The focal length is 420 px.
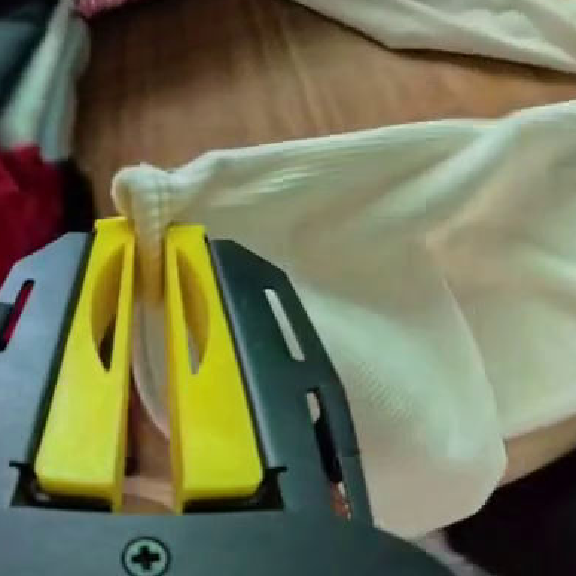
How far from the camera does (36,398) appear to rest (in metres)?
0.065

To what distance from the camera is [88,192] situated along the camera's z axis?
33.8 cm

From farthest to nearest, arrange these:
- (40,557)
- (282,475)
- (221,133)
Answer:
(221,133) → (282,475) → (40,557)

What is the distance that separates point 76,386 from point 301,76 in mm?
442

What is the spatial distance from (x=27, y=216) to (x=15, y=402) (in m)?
0.255

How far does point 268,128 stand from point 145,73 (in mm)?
201

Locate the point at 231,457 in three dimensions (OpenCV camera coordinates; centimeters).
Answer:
(-0.8, 3.0, 7.1)

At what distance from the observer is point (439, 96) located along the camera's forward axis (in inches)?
15.85

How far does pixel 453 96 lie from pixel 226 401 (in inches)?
16.84

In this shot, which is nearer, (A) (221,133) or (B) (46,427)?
(B) (46,427)

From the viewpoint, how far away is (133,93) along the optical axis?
0.456 meters

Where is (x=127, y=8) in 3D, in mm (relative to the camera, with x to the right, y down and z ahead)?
(-227, -440, 529)

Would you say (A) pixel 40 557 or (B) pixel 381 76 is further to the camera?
(B) pixel 381 76

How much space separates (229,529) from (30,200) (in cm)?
29.7

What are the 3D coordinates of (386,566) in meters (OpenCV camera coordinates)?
(0.017, 0.041, 0.057)

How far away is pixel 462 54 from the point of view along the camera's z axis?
0.420 meters

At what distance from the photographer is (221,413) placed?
0.076 metres

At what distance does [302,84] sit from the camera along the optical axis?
1.399 ft

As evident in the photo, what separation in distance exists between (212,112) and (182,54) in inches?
4.86

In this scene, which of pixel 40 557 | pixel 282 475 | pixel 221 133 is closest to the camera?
pixel 40 557

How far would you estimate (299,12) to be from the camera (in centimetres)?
47.1

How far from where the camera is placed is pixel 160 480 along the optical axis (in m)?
0.295

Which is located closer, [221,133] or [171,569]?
[171,569]
